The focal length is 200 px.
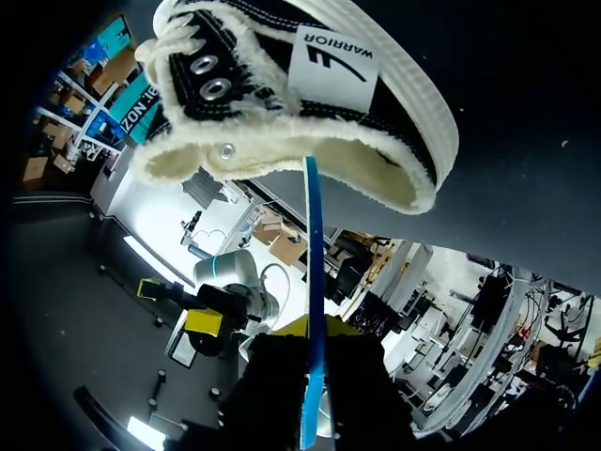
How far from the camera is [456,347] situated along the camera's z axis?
7.518 feet

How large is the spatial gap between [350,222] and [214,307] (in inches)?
11.84

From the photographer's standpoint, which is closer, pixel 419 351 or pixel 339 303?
pixel 339 303

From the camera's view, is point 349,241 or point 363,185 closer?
point 363,185

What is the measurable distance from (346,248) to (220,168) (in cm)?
251.5

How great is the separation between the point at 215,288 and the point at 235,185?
120.5 centimetres

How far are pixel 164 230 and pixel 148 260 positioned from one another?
0.618 metres

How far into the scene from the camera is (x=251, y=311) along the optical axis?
0.344 metres

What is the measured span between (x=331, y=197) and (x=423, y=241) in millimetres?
179

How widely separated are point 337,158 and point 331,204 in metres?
0.257

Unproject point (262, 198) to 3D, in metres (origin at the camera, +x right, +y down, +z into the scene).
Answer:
(-0.351, -0.288, 1.312)

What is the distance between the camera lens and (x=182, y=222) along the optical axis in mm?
1604

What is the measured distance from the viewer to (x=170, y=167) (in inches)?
2.99

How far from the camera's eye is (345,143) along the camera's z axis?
0.120m

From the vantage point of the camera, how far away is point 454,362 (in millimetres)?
2298

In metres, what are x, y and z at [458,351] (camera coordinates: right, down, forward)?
(2.447, 1.875, 2.250)

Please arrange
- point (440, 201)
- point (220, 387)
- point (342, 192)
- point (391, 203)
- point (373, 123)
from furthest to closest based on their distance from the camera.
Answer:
point (220, 387), point (342, 192), point (440, 201), point (391, 203), point (373, 123)

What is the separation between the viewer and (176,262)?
2.858 metres

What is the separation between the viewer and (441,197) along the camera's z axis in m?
0.146

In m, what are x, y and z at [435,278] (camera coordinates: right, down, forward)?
(1.770, 0.554, 2.445)

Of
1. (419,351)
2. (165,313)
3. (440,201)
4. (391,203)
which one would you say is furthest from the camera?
(419,351)

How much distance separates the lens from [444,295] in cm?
265.4

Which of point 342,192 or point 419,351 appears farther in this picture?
point 419,351
